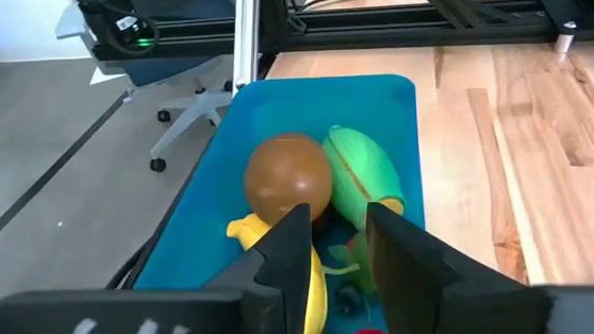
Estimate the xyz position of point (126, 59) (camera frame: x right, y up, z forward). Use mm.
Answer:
(-246, 156, 498)

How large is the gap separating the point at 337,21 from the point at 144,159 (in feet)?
4.918

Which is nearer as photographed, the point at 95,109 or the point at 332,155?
the point at 332,155

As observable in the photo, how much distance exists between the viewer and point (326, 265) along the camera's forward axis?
201 mm

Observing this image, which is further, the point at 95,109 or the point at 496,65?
the point at 95,109

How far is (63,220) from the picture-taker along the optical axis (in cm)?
149.9

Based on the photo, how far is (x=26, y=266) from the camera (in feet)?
4.475

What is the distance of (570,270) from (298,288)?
7.71 inches

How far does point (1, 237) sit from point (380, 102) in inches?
72.52

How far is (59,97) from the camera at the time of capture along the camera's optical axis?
2.340 meters

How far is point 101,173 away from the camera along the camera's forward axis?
5.508 feet

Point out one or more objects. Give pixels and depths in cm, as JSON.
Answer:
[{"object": "yellow banana", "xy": [248, 230], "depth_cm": 21.2}, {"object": "brown ball", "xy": [290, 174], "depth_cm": 18.8}]

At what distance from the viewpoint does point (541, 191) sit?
0.227 metres

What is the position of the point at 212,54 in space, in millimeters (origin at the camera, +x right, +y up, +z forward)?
(-113, 150, 460)

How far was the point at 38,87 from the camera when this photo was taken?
8.232 ft

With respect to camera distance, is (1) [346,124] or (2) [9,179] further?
(2) [9,179]

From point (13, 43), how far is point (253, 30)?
11.440 feet

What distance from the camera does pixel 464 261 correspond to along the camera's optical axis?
0.219 ft
